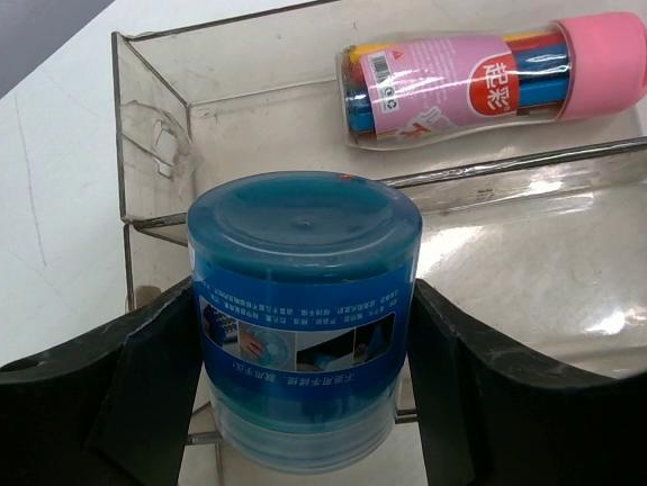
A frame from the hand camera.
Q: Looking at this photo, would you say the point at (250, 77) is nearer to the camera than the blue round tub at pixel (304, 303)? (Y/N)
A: N
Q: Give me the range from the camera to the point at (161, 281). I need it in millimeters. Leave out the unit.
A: 199
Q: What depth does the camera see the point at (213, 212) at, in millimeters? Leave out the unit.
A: 117
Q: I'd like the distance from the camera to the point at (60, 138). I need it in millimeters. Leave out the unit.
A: 244
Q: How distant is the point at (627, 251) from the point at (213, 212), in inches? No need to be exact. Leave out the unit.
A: 7
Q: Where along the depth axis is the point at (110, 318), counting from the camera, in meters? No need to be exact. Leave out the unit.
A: 0.23
